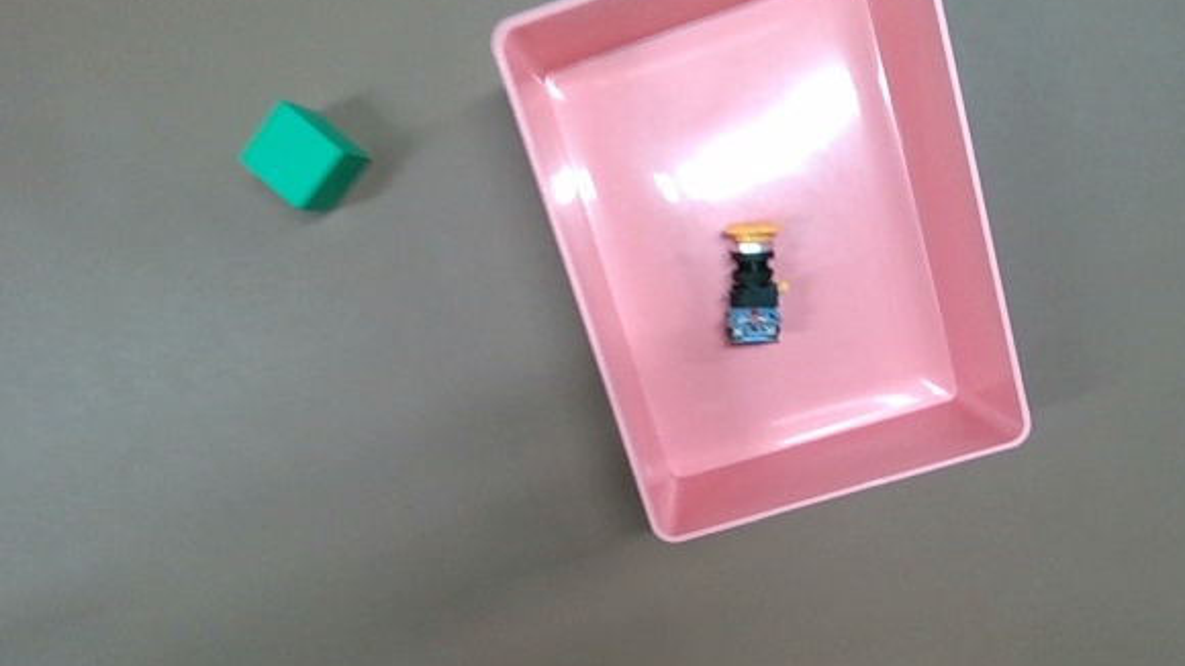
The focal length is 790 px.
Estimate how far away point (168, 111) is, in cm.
54.9
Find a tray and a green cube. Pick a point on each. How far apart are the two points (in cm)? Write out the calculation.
Tray: pixel (761, 78), depth ≈ 52.9 cm
Green cube: pixel (297, 152), depth ≈ 50.3 cm
Difference in the image plane ≈ 30.6 cm
Depth difference = 52.9 - 50.3 = 2.6 cm
Straight-line distance = √(difference in the image plane² + depth difference²) = √(30.6² + 2.6²) = 30.7 cm
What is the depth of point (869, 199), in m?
0.545
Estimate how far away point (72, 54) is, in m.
0.543
